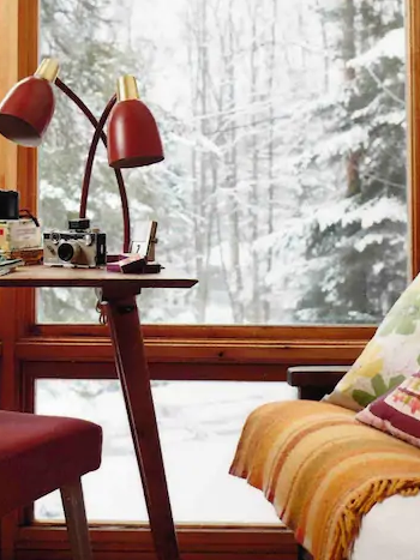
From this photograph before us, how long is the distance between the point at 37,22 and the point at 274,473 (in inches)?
56.6

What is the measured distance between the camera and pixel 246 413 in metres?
2.87

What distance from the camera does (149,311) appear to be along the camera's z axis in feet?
9.41

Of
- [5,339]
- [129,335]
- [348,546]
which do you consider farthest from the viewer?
[5,339]

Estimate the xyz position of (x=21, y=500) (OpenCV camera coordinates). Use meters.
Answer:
(-0.34, 0.40, 1.87)

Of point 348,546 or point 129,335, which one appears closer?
point 348,546

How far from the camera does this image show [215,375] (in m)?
2.84

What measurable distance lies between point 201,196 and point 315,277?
387 millimetres

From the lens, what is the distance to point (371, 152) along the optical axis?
9.46ft

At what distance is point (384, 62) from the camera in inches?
113

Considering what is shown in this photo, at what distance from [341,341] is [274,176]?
1.59 feet

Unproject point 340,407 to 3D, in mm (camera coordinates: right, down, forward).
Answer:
(280, 273, 2288)

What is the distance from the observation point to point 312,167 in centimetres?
287

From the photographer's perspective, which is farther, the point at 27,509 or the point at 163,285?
the point at 27,509

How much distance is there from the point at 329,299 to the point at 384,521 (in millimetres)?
1284

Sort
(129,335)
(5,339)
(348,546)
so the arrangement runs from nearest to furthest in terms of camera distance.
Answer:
(348,546) < (129,335) < (5,339)

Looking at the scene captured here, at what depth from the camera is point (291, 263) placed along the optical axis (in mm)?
2872

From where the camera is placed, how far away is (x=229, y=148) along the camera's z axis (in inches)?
112

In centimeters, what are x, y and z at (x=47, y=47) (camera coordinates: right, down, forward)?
(-45, -65, 281)

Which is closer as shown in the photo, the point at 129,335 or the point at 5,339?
the point at 129,335

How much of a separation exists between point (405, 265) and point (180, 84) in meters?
0.80

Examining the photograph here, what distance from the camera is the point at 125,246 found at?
240 centimetres

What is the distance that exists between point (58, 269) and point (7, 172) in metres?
0.66
